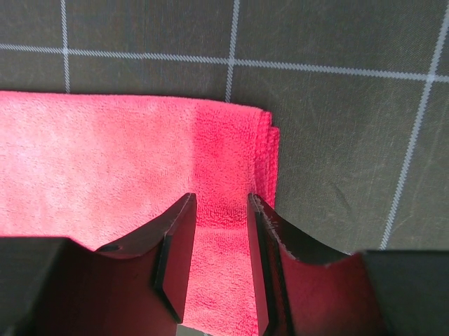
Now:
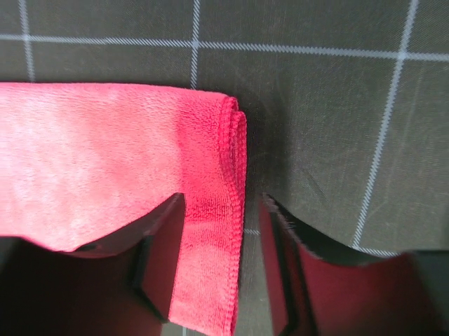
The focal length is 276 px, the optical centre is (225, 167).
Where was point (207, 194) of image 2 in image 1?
[237, 206]
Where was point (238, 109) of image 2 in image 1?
[271, 123]
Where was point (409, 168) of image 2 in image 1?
[435, 184]
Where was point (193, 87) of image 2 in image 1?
[227, 101]
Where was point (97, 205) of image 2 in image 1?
[128, 213]
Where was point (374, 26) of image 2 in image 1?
[405, 50]
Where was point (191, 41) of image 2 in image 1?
[227, 59]
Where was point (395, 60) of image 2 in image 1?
[424, 82]
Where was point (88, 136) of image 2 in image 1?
[124, 146]
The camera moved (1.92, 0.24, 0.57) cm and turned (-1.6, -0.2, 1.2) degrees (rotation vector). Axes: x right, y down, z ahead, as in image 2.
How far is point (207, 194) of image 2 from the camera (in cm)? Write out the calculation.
Same point in image 1: (237, 206)
Lens distortion: small
With the camera's turn undone = (237, 206) rotated by (1.6, 0.2, -1.2) degrees = (239, 198)
Disparity in x = 239 - 207 = 32 px
Pixels from centre = 239 - 225 = 14 px
Depth = (focal length · move right - pixels from centre · move ahead) / disparity = (276 · 1.92 - 14 · 0.57) / 32 = (529.92 - 7.98) / 32 = 521.94 / 32 = 16.3 cm
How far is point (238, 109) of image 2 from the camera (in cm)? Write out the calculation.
Same point in image 1: (271, 123)
Lens distortion: small
With the camera's turn undone = (271, 123) rotated by (1.6, 0.2, -1.2) degrees = (271, 114)
Disparity in x = 271 - 238 = 33 px
Pixels from centre = 271 - 225 = 46 px
Depth = (focal length · move right - pixels from centre · move ahead) / disparity = (276 · 1.92 - 46 · 0.57) / 33 = (529.92 - 26.22) / 33 = 503.7 / 33 = 15.3 cm
